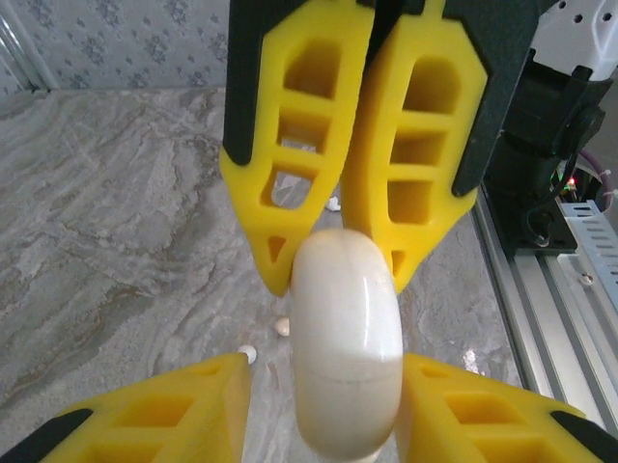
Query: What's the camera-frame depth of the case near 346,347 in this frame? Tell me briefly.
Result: Somewhere near 64 mm.
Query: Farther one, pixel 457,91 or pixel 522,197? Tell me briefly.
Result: Farther: pixel 522,197
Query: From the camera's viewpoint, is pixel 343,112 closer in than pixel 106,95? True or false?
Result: True.
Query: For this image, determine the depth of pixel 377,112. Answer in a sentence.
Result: Its depth is about 76 mm.
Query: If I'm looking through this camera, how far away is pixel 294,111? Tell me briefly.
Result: 75 mm from the camera.
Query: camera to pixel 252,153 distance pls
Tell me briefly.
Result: 77 mm.
